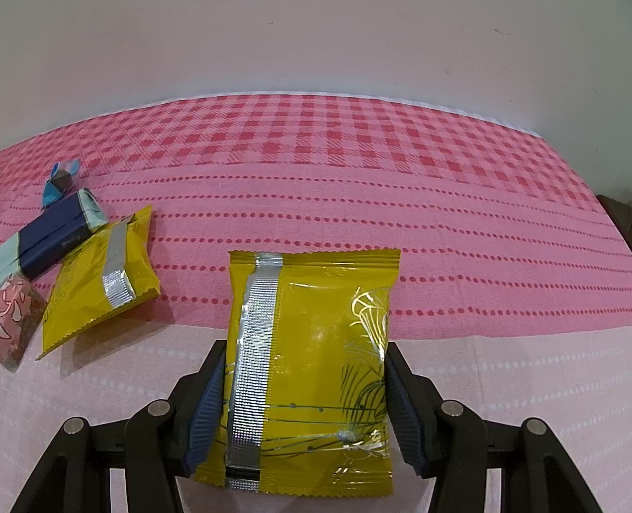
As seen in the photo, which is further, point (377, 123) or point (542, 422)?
point (377, 123)

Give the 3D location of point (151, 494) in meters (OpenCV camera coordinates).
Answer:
(-0.032, 0.047, 0.040)

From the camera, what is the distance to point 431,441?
0.063 metres

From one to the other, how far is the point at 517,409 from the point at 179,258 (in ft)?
0.621

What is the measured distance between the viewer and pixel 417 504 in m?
0.082

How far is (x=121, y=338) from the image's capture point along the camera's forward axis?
0.401ft

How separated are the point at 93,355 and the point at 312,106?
0.299m

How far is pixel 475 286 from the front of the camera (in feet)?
0.498

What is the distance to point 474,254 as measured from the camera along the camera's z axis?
0.167m

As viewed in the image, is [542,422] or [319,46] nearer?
[542,422]

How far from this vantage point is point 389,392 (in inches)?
3.65

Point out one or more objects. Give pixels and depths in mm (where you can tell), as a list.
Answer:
- yellow snack packet (312,371): 98 mm
- blue candy (60,185): 190 mm
- pink floral packet (11,324)
- pink checked cloth (356,168): 219 mm

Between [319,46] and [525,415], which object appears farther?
[319,46]

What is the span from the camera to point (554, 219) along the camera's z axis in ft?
0.663

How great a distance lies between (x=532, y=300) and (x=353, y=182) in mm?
141

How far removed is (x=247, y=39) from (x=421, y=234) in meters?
0.298

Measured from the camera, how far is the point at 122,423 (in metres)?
0.064

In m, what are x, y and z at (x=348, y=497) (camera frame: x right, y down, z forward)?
(0.013, 0.087, 0.085)
